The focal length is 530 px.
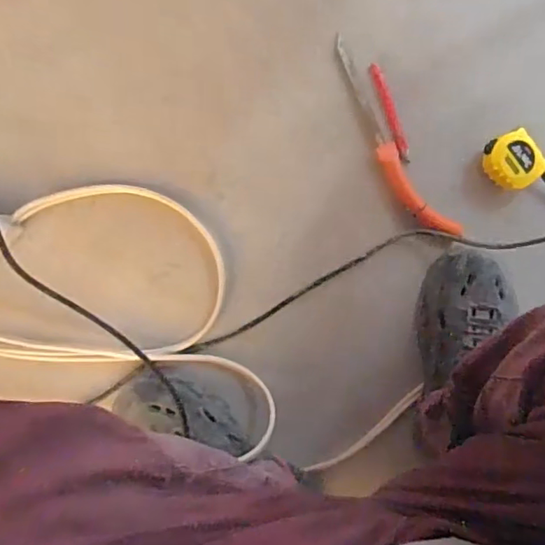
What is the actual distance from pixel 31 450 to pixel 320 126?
453 mm

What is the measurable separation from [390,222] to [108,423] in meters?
0.401

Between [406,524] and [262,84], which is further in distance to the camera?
[262,84]

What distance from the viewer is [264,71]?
2.049ft

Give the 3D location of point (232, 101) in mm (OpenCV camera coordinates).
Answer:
(-42, -198, 628)

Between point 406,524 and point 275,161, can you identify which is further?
point 275,161

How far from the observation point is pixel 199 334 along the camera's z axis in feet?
2.082

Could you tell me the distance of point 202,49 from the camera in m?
0.622

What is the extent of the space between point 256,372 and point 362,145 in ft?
0.982

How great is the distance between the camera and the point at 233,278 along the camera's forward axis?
2.091ft

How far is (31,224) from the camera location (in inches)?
24.48

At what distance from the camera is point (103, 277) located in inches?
25.01

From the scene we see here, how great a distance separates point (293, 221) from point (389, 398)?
0.821 ft

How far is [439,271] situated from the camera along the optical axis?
0.617 meters

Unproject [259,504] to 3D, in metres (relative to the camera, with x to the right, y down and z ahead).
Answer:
(-0.007, 0.171, 0.398)

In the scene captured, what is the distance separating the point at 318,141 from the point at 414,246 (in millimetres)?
169

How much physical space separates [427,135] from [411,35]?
0.387 feet

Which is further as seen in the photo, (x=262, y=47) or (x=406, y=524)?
(x=262, y=47)

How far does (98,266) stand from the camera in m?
0.636

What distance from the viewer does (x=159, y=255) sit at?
0.636m

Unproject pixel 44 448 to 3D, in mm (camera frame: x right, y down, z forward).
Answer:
(-119, 94, 308)
